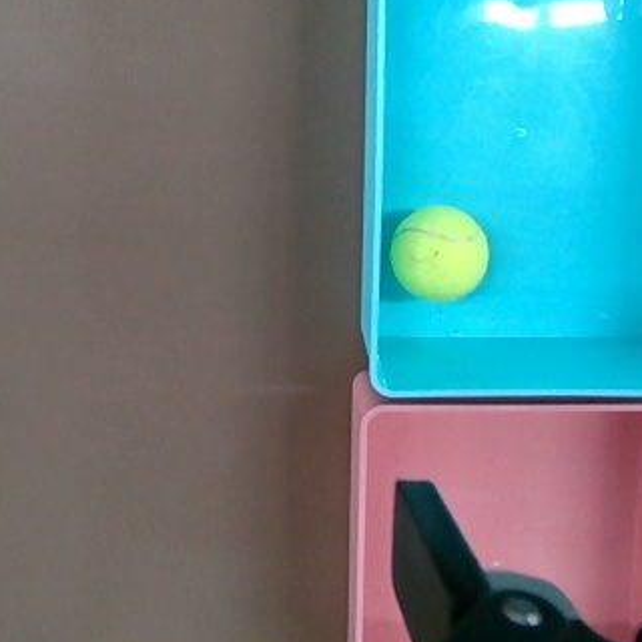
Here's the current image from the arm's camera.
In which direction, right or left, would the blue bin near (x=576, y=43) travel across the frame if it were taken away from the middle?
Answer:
Right.
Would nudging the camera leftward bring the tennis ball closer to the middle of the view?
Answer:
No.
